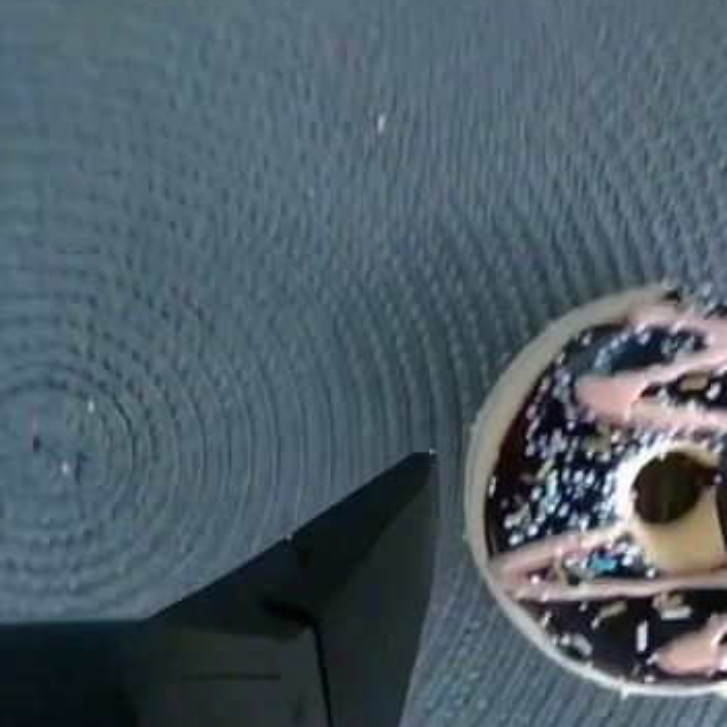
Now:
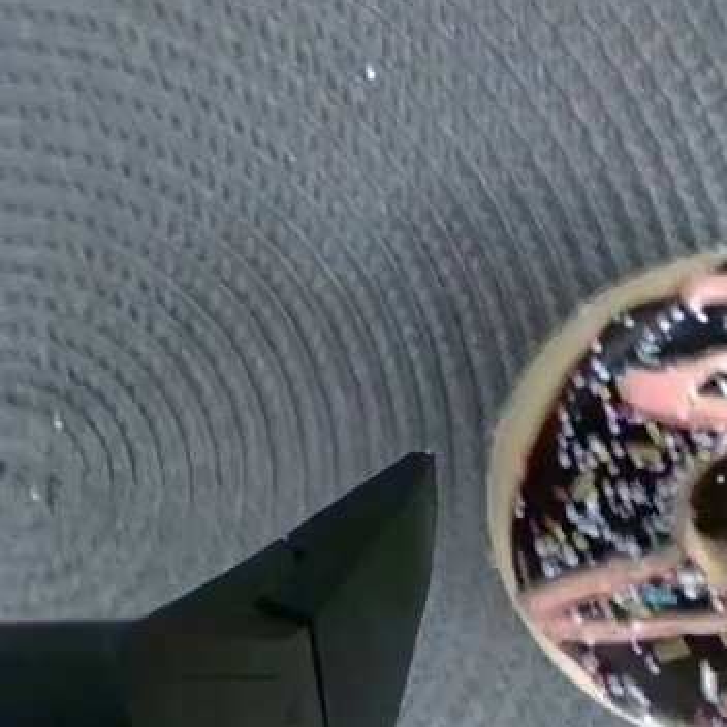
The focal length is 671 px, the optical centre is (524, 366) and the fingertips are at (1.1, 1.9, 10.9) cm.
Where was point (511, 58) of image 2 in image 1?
[498, 117]
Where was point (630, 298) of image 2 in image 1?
[589, 319]
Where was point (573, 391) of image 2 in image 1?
[539, 394]
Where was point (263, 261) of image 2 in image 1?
[280, 274]
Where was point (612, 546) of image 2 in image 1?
[566, 521]
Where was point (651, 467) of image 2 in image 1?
[599, 457]
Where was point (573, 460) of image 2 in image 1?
[537, 450]
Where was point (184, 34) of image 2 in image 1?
[224, 79]
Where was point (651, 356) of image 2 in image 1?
[603, 368]
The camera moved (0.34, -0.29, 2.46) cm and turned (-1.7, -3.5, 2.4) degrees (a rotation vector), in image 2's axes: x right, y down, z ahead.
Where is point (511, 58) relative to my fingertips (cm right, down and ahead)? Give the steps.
In image 1: (498, 117)
Lens distortion: small
Without the rotation = (498, 117) rotated by (1.7, 3.5, -2.4) degrees = (528, 95)
Shift in y = 95 - 58 = 37 px
Pixels from centre = 95 - 366 = -271 px
Depth = (focal length · move down - pixels from centre · move ahead) / shift = (671 · (-0.29) - (-271) · 2.46) / 37 = (-194.59 - (-666.66)) / 37 = 472.07 / 37 = 12.8 cm
Right of the camera = (x - centre x) · depth / focal length = (511 - 524) · 12.8 / 671 = -0.2 cm
Down from the camera = (y - centre y) · depth / focal length = (58 - 366) · 12.8 / 671 = -5.9 cm
Offset = (right, down, depth) - fingertips = (-0.2, -5.9, 12.8) - (1.1, 1.9, 10.9) = (-1.3, -7.8, 1.9) cm
If I closed now, would that point be between the fingertips? no
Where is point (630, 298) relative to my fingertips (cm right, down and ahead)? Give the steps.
In image 1: (589, 319)
Lens distortion: small
Without the rotation = (589, 319) rotated by (1.7, 3.5, -2.4) degrees = (628, 295)
Shift in y = 295 - 298 = -3 px, too small to triangulate
Depth ≈ 10.1 cm
Right of the camera = (x - centre x) · depth / focal length = (630 - 524) · 10.1 / 671 = 1.6 cm
Down from the camera = (y - centre y) · depth / focal length = (298 - 366) · 10.1 / 671 = -1.0 cm
Offset = (right, down, depth) - fingertips = (1.6, -1.0, 10.1) - (1.1, 1.9, 10.9) = (0.5, -2.9, -0.8) cm
If I closed now, would that point be between the fingertips? no
